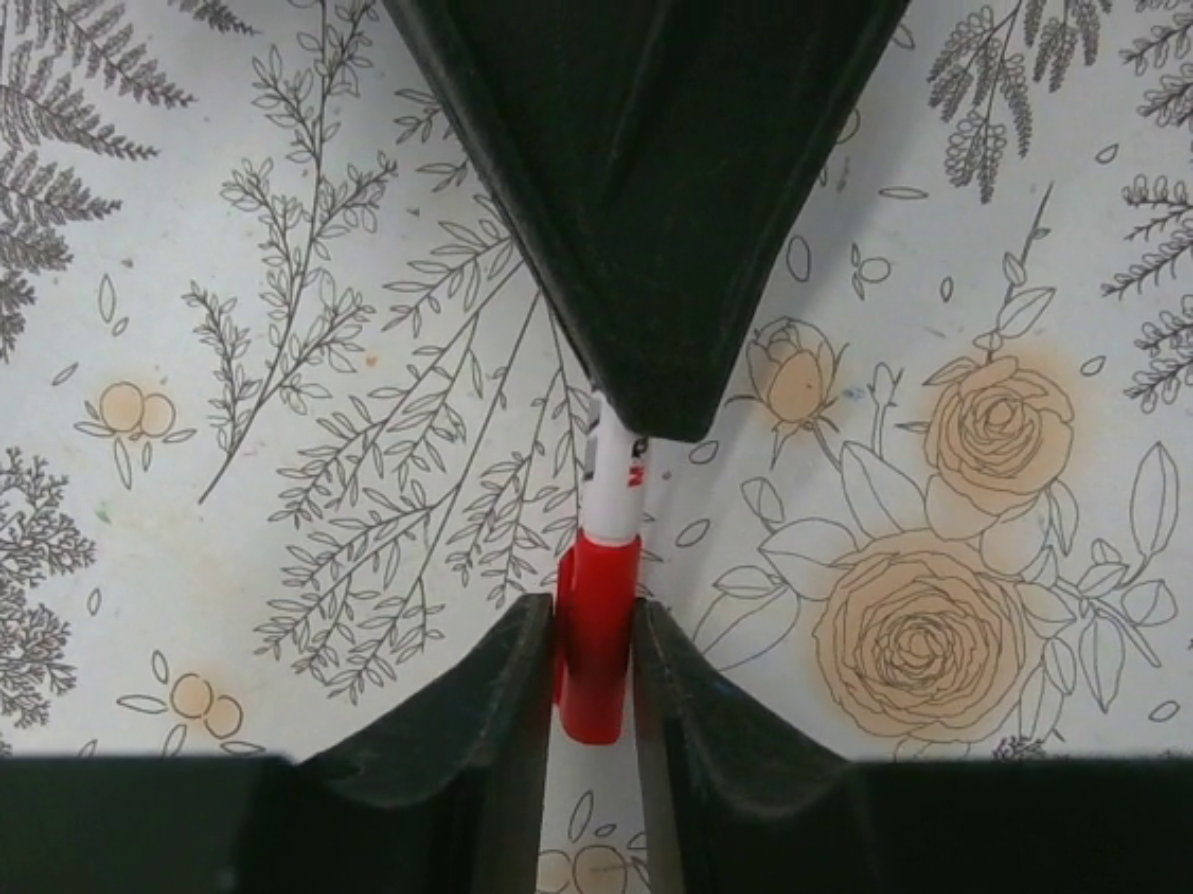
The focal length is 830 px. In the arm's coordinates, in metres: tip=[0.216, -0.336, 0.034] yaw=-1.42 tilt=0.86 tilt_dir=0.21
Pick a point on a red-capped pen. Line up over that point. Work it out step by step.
Red-capped pen: at (600, 570)
Spot straight below the gripper: (592, 616)
Error right in the image ≈ 0.002 m
Error up in the image ≈ 0.009 m
Image right, in the arm's axes = (cos(yaw), sin(yaw)) = (cos(-1.42), sin(-1.42)) = (0.150, -0.989)
Image up, in the arm's axes = (-sin(yaw), cos(yaw)) = (0.989, 0.150)
Move = error right * image right + error up * image up = 0.002 * (0.150, -0.989) + 0.009 * (0.989, 0.150) = (0.009, -0.001) m
Target = tip + move = (0.216, -0.336) + (0.009, -0.001) = (0.225, -0.337) m
Length of the move = sqrt(0.009^2 + (-0.001)^2) = 0.009 m
Lined up already (within 0.02 m)? 0.009 < 0.02, so yes
